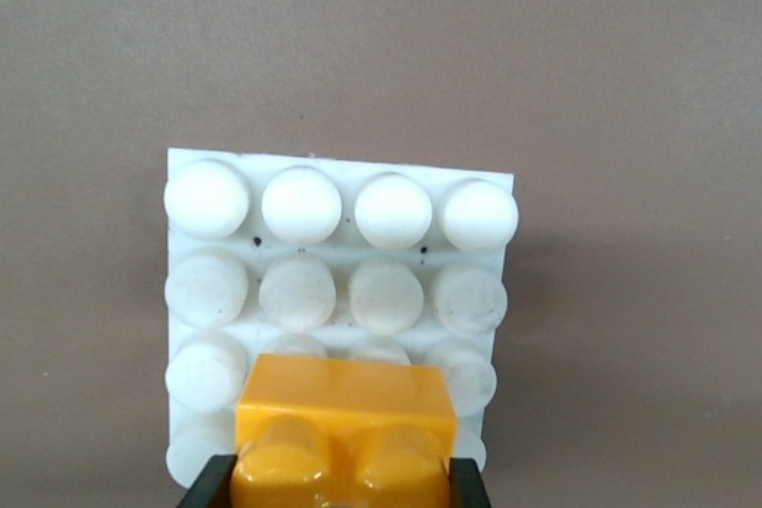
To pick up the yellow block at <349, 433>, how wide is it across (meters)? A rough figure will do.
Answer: About 0.06 m across.
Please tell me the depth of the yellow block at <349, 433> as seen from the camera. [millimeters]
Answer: I'd say 158 mm.
